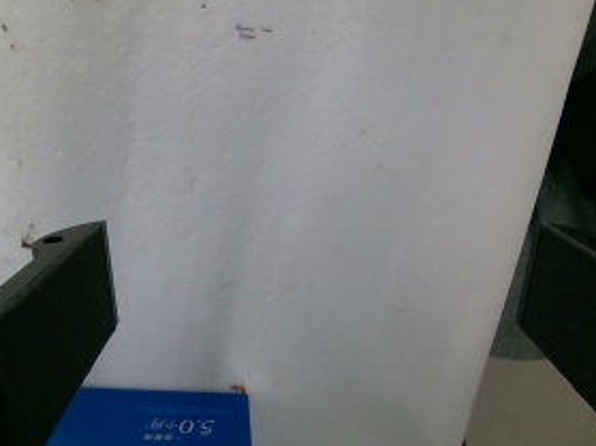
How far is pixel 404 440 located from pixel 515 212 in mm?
156

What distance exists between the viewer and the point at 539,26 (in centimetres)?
22.8

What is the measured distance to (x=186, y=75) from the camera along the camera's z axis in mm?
210

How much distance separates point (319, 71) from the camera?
0.218m

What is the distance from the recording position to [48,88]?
20.2 centimetres

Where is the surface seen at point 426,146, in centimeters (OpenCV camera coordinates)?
(6.4, -3.9, 23.7)

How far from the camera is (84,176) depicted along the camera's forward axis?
0.215 m

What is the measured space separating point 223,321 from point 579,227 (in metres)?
0.300

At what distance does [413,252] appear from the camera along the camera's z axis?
0.833 ft

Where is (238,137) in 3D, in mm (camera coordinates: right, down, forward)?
(-29, -41, 221)

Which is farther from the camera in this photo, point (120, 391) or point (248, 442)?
point (120, 391)

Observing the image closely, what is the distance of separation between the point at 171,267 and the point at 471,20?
0.617 feet

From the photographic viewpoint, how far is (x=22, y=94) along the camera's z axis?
201 mm

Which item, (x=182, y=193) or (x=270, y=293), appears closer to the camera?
(x=182, y=193)

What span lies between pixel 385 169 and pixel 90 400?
19.6 centimetres

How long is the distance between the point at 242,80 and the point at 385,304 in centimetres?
14.2

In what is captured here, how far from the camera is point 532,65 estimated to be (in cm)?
23.3

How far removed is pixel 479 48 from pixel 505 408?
3.440ft

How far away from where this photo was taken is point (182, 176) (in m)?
0.223

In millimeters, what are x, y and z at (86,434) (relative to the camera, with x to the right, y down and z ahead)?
(-102, 102, 215)
